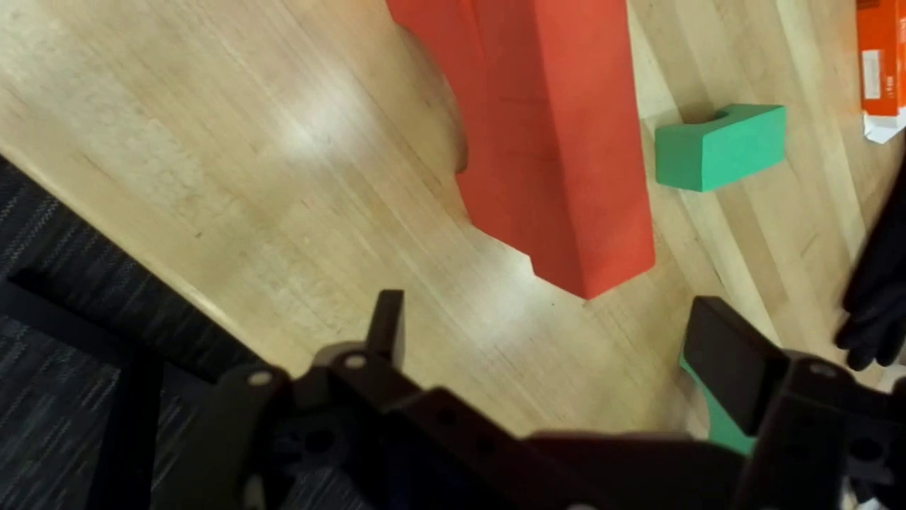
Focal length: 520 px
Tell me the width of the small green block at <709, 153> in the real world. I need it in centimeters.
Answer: approx. 4.2 cm
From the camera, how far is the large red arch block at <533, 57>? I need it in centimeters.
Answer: approx. 16.9 cm
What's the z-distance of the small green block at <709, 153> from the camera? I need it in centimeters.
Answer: approx. 31.7 cm
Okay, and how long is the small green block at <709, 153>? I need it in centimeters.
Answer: approx. 8.5 cm
